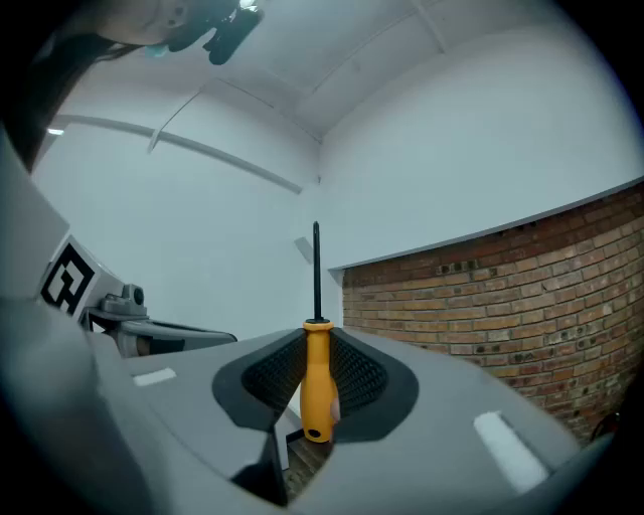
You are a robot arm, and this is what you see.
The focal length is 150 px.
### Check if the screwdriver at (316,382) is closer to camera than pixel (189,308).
Yes

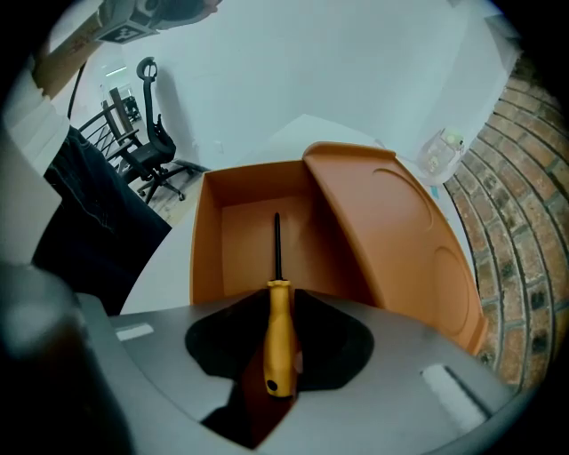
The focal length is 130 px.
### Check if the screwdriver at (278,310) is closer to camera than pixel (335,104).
Yes

